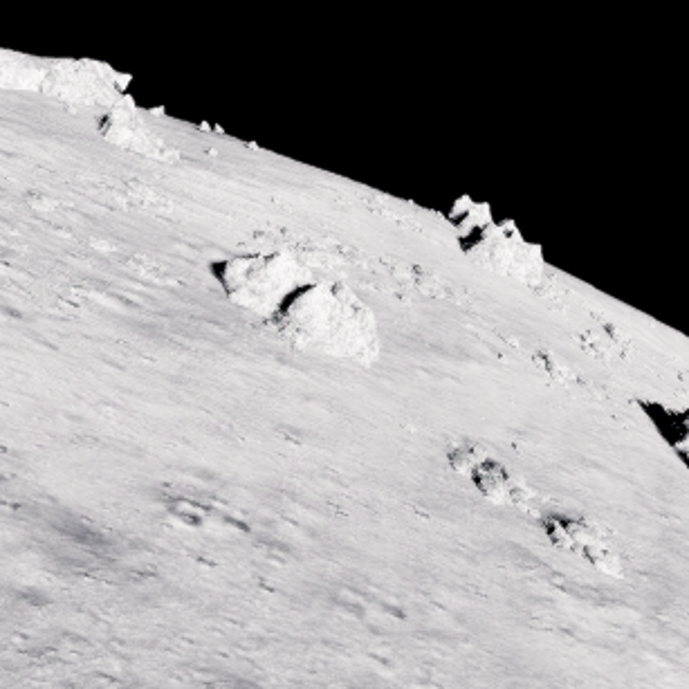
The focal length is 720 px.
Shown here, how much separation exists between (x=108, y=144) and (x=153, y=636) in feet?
118

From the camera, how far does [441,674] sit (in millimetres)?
15133

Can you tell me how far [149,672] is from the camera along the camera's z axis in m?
11.7

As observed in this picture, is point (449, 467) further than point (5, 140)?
No

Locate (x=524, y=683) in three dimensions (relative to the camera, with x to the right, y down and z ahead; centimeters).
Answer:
(411, 774, 1621)

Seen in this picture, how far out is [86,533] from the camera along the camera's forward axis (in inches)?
550

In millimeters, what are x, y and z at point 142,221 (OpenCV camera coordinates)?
(-9219, -5626, 33148)

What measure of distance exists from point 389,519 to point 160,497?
22.2ft

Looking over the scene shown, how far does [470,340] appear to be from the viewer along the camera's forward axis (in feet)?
126

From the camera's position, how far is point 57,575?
498 inches

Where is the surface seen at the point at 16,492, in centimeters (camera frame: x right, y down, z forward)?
(-639, 291, 1412)

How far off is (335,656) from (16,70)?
46.7 metres

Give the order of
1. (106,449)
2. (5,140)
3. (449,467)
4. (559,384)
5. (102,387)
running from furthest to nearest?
(559,384) → (5,140) → (449,467) → (102,387) → (106,449)

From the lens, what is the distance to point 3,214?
27.1 m

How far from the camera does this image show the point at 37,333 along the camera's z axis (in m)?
20.4

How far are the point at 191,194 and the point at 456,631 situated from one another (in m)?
29.7

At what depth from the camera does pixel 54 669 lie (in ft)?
35.8

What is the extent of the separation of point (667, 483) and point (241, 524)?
82.7 ft

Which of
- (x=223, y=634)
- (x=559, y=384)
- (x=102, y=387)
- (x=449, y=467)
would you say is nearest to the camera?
(x=223, y=634)

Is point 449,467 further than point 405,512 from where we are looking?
Yes

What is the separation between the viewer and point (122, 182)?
36.9m

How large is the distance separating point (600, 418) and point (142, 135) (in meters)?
31.4

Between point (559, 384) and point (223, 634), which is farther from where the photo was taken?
point (559, 384)
